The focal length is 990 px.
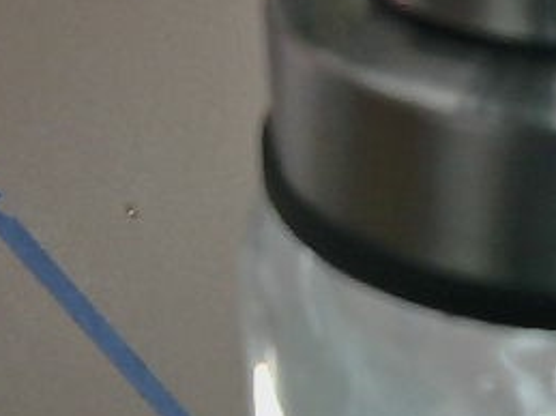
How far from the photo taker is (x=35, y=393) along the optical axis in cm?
32.0

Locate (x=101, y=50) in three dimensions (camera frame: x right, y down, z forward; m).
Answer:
(-0.069, -0.062, 0.401)

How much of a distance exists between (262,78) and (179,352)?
164 mm

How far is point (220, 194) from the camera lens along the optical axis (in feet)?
1.403

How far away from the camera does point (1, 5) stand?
367 millimetres

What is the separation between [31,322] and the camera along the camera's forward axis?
12.90 inches

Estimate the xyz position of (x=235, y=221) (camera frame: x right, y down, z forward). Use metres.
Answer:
(-0.018, 0.006, 0.429)

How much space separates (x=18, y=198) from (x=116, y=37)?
0.098 m

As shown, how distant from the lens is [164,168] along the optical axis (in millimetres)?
405

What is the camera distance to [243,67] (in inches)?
18.82

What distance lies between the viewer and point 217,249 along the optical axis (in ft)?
1.354

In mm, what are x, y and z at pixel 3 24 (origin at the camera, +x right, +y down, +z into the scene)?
(-96, -65, 364)

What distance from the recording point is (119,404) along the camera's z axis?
1.128 feet

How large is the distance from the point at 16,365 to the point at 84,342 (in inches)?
1.14

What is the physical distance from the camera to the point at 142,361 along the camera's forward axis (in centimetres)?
35.9
